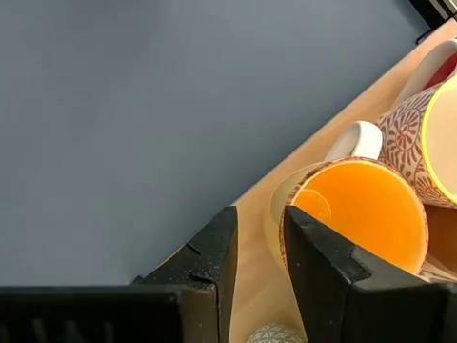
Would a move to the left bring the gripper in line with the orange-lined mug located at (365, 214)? No.
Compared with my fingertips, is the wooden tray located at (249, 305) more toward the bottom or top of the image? Bottom.
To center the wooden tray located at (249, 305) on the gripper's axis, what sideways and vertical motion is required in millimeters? left 2, down 152
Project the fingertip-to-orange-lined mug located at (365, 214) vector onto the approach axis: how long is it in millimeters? 72
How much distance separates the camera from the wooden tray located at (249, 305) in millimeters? 274
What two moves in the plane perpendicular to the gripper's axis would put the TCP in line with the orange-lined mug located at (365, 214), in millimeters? right 66, down 36
